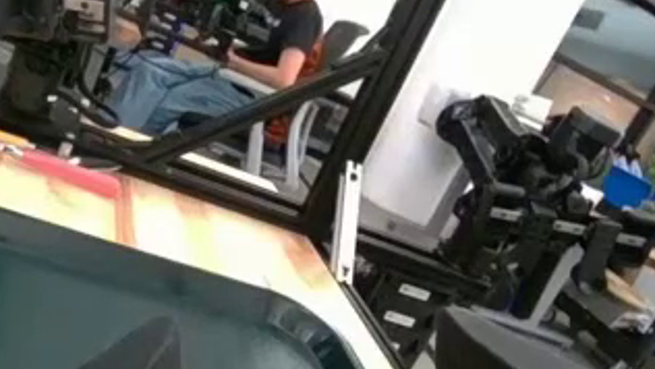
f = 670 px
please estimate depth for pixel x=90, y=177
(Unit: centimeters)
64.2 centimeters
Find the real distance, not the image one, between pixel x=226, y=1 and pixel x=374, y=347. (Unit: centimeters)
204.4 centimeters
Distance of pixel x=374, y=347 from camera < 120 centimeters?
Yes
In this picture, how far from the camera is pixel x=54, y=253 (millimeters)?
483 millimeters
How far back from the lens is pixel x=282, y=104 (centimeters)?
77.5 centimeters
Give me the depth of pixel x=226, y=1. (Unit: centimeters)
244.7 centimeters
